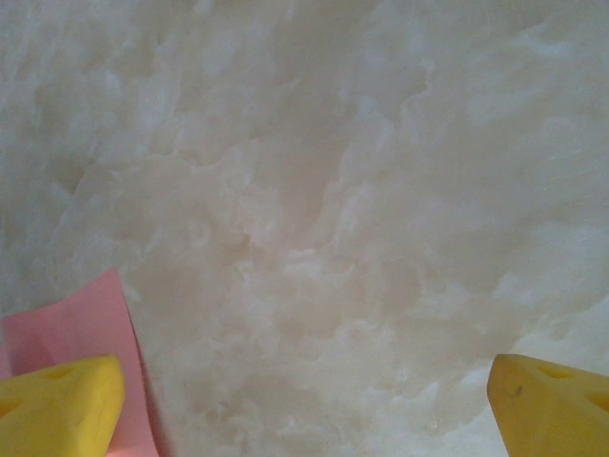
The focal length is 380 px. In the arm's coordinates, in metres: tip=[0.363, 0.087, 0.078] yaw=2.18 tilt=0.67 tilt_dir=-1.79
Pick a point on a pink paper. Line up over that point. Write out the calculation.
Pink paper: pixel (89, 324)
Spot straight below the gripper: (385, 321)
Offset right in the picture ≈ -0.194 m
Offset up in the picture ≈ -0.019 m
Picture right, in the arm's axes = (cos(yaw), sin(yaw)) = (cos(2.18), sin(2.18)) = (-0.572, 0.820)
Picture up, in the arm's axes = (-sin(yaw), cos(yaw)) = (-0.820, -0.572)
Move = offset right * picture right + offset up * picture up = -0.194 * (-0.572, 0.820) + (-0.019) * (-0.820, -0.572) = (0.127, -0.148) m
New position = tip + move = (0.363, 0.087) + (0.127, -0.148) = (0.490, -0.061) m
Distance to move = sqrt(0.127^2 + (-0.148)^2) = 0.195 m
Lined up before the move (within 0.02 m)? 0.195 >= 0.02, so no
